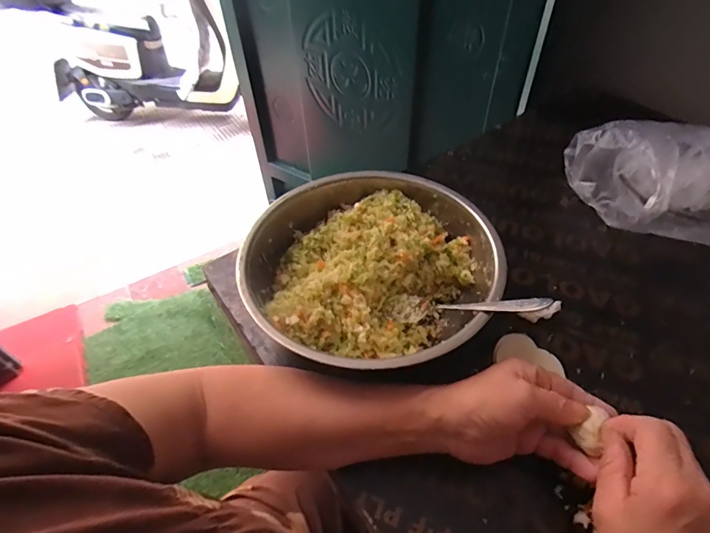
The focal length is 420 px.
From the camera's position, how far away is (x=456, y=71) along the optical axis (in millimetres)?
755

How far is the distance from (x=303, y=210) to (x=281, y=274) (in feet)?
0.258

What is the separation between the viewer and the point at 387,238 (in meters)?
0.448

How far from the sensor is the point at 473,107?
2.496ft

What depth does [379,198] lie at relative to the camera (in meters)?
0.481

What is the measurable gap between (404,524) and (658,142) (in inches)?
17.25

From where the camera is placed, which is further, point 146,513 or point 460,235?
point 460,235

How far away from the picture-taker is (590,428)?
0.313 m

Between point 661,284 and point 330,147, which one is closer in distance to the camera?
point 661,284

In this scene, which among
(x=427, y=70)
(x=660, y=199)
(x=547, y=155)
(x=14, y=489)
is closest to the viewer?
(x=14, y=489)

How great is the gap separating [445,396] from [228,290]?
281 millimetres

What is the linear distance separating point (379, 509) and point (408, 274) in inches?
8.74

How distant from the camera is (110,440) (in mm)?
255

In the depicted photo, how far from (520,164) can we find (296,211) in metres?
0.363

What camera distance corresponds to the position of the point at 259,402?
1.101ft

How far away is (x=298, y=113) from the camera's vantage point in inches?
43.77

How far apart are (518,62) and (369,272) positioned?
47.5cm

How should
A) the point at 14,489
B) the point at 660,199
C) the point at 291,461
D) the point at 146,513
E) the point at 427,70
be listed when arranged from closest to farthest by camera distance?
the point at 14,489, the point at 146,513, the point at 291,461, the point at 660,199, the point at 427,70

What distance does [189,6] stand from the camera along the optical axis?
91.05 inches

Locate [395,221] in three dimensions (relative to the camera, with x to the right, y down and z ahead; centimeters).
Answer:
(4.5, -4.8, 45.6)

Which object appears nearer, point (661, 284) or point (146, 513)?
point (146, 513)

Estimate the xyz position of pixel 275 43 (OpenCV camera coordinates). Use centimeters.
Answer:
(-18.3, -51.6, 98.6)

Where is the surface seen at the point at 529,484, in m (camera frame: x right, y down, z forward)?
(0.142, 0.178, 0.338)
